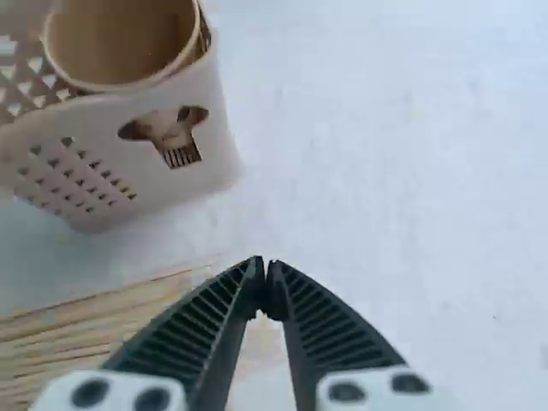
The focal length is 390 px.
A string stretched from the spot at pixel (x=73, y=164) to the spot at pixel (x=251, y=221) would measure 14.4 cm.
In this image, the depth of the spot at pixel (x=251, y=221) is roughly 31.6 cm.
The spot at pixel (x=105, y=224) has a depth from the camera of 30.6 cm.
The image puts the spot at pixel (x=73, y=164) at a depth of 21.2 cm.
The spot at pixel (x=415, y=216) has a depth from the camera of 31.5 cm.
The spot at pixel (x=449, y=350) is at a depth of 28.9 cm.
